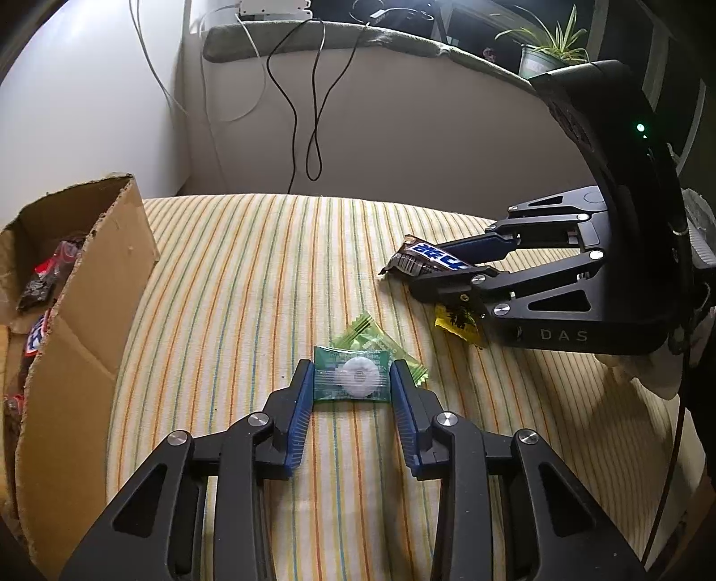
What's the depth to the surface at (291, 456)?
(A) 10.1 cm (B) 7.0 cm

(B)

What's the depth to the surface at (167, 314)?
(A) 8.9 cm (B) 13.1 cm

(B)

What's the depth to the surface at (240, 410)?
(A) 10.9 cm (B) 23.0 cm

(A)

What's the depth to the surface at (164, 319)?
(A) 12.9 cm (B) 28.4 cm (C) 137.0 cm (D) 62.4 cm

(A)

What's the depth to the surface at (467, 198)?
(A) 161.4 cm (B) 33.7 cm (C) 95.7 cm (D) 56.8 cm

(D)

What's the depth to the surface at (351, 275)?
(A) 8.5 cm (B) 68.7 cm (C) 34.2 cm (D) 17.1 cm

(D)

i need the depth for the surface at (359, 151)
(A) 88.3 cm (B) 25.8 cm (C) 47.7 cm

(C)

